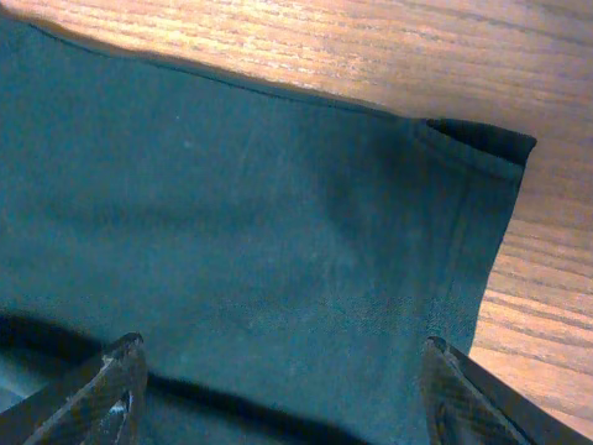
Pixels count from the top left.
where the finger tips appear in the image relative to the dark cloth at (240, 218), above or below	below
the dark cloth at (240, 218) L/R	left
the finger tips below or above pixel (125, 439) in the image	above
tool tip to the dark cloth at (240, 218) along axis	99 millimetres
